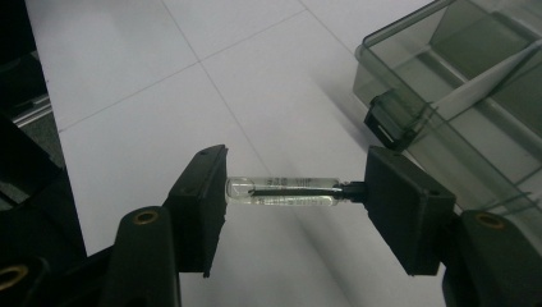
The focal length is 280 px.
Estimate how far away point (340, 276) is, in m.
0.134
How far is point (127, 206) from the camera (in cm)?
16.0
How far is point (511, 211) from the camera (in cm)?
10.7
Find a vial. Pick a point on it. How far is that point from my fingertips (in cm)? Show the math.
Where the fingertips would meet: at (292, 169), depth ≈ 11.2 cm
Vial: at (279, 191), depth ≈ 8.5 cm
Forward = object depth - fingertip depth = 8.5 - 11.2 = -2.7 cm
Right of the fingertips ≈ -0.6 cm
Down from the fingertips ≈ 0.5 cm
Distance = √(forward² + right² + down²) = √((-2.7)² + (-0.6)² + 0.5²) = 2.8 cm
